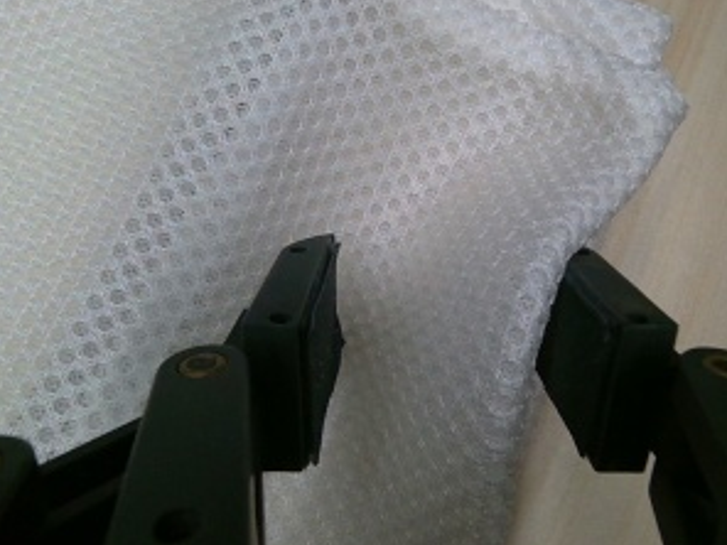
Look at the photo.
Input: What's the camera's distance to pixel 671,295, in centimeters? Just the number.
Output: 12.3
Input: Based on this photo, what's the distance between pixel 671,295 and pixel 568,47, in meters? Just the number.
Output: 0.064
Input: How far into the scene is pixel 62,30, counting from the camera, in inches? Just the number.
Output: 5.5
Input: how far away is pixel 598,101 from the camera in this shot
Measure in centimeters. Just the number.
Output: 9.5
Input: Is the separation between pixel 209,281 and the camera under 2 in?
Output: no
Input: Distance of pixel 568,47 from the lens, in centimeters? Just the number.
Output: 9.9
